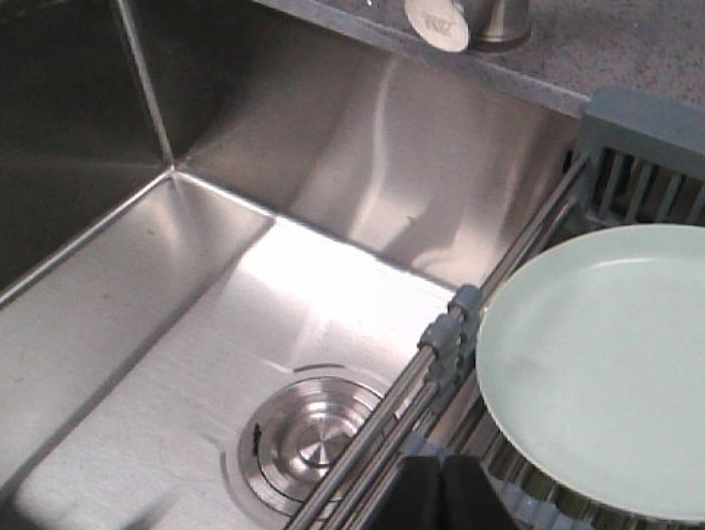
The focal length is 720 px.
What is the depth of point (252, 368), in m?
0.524
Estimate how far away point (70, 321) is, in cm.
53.5
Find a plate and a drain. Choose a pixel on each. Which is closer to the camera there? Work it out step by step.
Plate: at (676, 369), depth ≈ 34.0 cm
Drain: at (303, 428), depth ≈ 49.2 cm
Depths: 34.0 < 49.2
Answer: plate
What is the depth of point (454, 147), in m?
0.470
